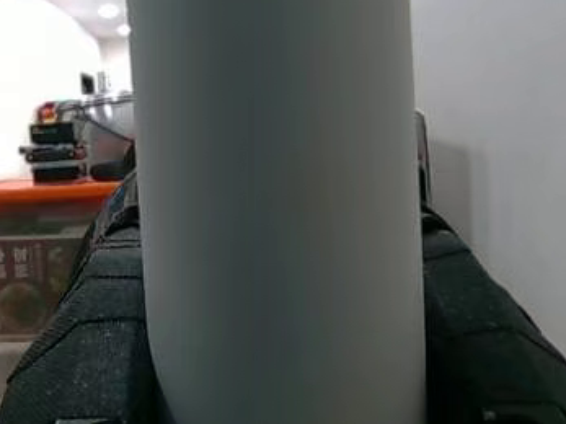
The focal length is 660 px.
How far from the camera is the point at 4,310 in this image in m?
1.116

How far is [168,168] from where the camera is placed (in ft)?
0.198

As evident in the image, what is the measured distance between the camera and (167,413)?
6.4 centimetres

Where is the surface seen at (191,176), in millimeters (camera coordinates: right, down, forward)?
(-8, -3, 60)

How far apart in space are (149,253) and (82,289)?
11 mm

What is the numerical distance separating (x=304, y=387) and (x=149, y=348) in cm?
1.6

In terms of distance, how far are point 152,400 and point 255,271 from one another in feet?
0.057

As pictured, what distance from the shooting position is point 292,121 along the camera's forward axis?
0.058 m

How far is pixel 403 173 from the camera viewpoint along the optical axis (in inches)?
2.47

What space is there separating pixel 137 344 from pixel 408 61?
3.8cm

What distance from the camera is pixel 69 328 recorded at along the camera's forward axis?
65mm

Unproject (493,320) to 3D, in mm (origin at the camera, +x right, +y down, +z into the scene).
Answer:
(21, 11, 70)

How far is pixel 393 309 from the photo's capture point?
0.207 feet

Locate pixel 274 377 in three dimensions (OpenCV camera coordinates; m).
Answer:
(-0.001, 0.015, 0.060)

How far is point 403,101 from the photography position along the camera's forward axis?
0.062 metres

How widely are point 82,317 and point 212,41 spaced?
0.031 m

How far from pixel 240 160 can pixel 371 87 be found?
13 mm

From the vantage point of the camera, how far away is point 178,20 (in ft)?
0.192
